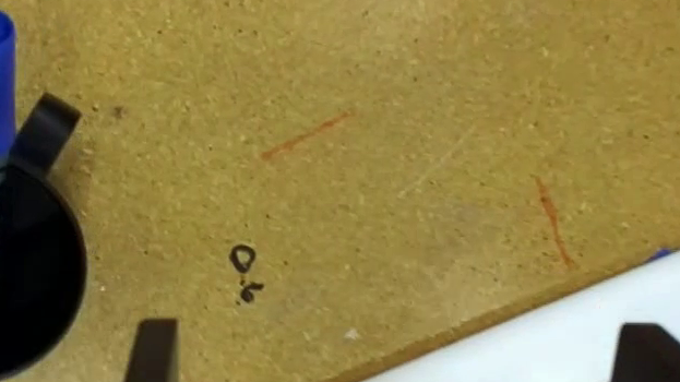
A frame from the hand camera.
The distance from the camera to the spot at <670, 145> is 18.9 inches.
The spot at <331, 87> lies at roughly 16.1 inches from the camera.
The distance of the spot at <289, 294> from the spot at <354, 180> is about 2.6 inches.
